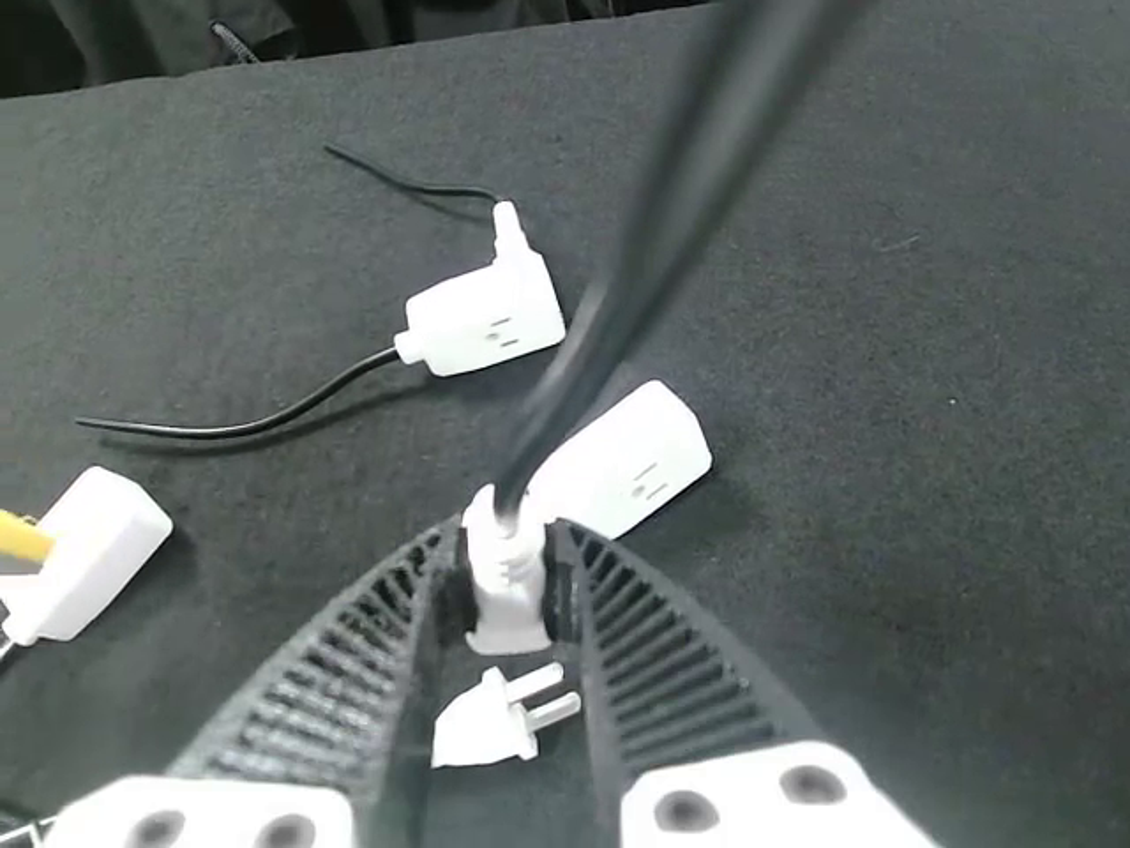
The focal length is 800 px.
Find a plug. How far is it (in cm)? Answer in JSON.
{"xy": [488, 317], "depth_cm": 25.9}
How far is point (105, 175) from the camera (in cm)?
38.0
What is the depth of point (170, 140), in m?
0.382
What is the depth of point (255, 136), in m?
0.368
